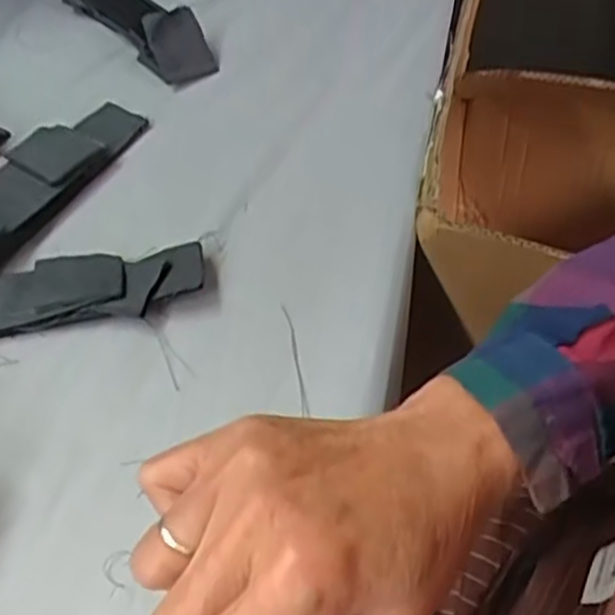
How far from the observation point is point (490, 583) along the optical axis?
376 mm

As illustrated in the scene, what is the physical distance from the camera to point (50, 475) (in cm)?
39.8

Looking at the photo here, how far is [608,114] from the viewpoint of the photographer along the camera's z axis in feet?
2.839

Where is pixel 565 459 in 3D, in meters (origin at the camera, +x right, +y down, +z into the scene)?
(0.090, 0.053, 0.257)

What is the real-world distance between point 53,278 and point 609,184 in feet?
2.552

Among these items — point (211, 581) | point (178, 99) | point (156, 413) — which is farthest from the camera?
point (178, 99)

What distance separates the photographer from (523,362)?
0.873 feet

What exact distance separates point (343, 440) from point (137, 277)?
252 mm

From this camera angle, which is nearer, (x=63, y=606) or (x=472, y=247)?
(x=63, y=606)

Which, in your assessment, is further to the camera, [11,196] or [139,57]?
[139,57]

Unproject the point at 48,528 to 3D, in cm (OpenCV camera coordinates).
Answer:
(-13.2, 11.3, 38.0)

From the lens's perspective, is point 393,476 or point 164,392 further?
point 164,392

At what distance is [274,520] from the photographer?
20.9cm

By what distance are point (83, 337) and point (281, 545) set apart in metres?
0.272

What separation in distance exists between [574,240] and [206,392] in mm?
836

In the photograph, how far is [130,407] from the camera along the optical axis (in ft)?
1.374

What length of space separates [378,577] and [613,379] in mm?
122

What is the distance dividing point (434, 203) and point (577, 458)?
9.92 inches

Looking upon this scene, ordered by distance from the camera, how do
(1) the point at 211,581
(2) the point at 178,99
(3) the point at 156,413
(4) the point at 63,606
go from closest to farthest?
(1) the point at 211,581 < (4) the point at 63,606 < (3) the point at 156,413 < (2) the point at 178,99

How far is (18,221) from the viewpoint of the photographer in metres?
0.480

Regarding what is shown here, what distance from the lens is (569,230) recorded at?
1.093 metres

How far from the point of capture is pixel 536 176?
3.290 ft

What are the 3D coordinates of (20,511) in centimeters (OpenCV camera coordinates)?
(-14.8, 10.6, 38.6)
